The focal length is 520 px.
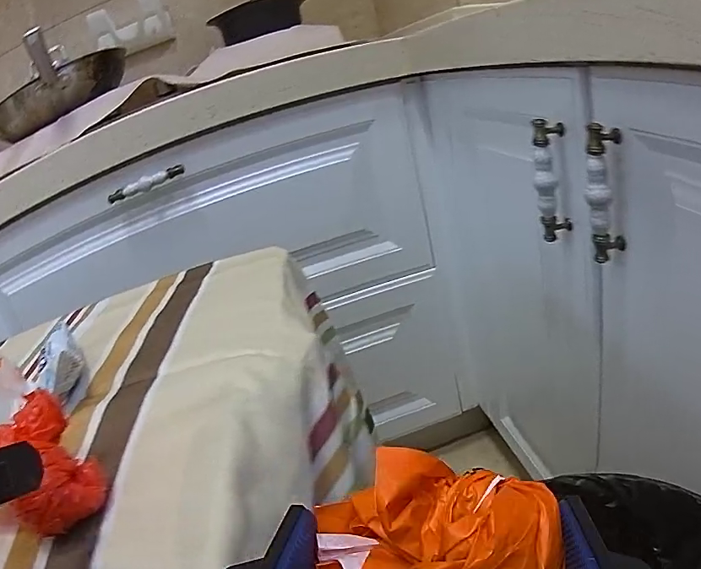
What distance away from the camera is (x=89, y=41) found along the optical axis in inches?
39.33

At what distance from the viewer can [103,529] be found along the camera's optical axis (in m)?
0.181

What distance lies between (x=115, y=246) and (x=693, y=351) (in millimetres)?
726

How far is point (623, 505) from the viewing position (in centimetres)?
32.6

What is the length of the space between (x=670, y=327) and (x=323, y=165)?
0.533 meters

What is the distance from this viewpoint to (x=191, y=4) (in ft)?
3.563

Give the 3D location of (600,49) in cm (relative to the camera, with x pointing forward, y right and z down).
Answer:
(30.3, 16.1, -17.2)

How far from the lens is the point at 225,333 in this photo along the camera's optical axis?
1.054ft

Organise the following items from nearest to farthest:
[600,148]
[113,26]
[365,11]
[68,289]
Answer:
[600,148] → [68,289] → [113,26] → [365,11]

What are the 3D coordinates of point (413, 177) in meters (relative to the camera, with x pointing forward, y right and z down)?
(0.785, 0.092, -0.166)

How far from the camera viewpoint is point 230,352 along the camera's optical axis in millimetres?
292

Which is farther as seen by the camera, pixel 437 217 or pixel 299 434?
pixel 437 217

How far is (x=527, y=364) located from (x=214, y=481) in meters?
0.555

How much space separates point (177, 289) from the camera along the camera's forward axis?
1.455ft

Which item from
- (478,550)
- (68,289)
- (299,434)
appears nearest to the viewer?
(478,550)

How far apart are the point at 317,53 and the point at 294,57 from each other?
34mm

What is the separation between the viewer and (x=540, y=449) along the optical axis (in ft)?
2.313

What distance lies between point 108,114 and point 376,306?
0.531m

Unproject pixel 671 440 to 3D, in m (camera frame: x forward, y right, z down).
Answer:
(0.373, 0.278, 0.127)

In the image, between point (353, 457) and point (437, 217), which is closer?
point (353, 457)

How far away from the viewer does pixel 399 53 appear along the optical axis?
0.692 metres

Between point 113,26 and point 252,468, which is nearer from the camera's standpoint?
point 252,468

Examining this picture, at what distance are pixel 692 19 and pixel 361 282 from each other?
2.153 ft
